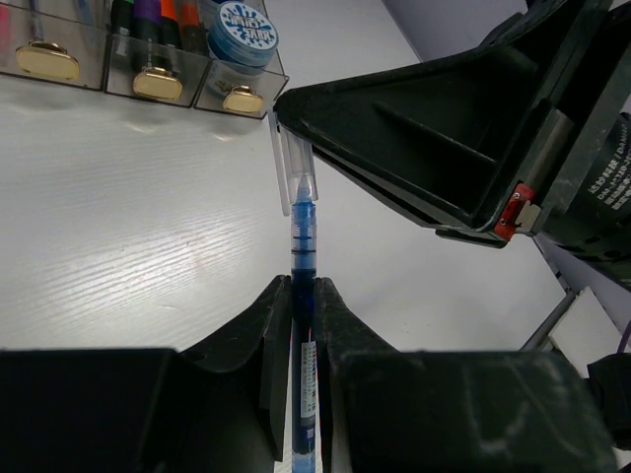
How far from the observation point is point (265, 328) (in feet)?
0.30

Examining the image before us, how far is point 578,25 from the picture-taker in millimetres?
131

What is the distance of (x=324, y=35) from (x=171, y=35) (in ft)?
0.84

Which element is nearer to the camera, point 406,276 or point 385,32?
point 406,276

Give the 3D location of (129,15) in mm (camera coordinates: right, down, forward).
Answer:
(-181, -218, 366)

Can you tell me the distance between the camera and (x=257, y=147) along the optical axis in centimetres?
41.0

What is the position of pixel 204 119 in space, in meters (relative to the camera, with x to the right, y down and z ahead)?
(-0.115, -0.124, 0.388)

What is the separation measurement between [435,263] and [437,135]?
365 mm

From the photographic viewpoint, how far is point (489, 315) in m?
0.49

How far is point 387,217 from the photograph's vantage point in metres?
0.47

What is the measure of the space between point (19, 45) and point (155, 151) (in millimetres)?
116

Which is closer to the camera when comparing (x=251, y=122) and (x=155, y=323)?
(x=155, y=323)

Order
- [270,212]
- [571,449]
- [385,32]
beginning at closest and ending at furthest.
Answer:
[571,449]
[270,212]
[385,32]

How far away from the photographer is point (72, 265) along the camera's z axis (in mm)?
273

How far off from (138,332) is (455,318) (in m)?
0.35

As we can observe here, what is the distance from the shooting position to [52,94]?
317 millimetres

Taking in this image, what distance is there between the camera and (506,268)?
0.56m

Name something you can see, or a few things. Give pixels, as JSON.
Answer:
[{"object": "clear cap", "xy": [294, 177]}]
